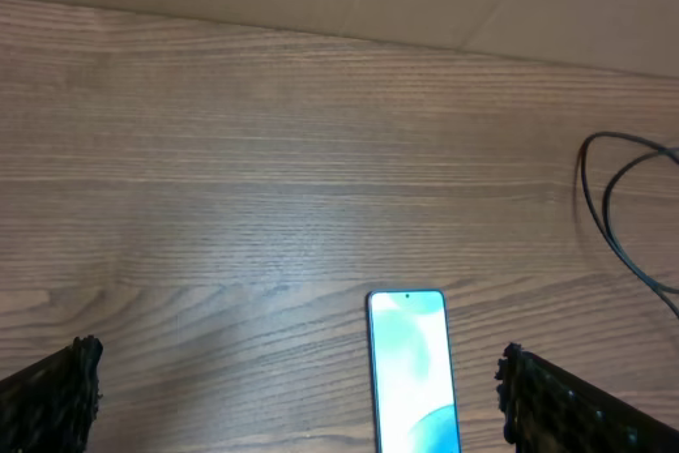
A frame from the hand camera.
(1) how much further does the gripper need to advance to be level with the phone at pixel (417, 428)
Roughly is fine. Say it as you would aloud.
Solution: eighteen centimetres
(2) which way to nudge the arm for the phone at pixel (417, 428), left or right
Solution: right
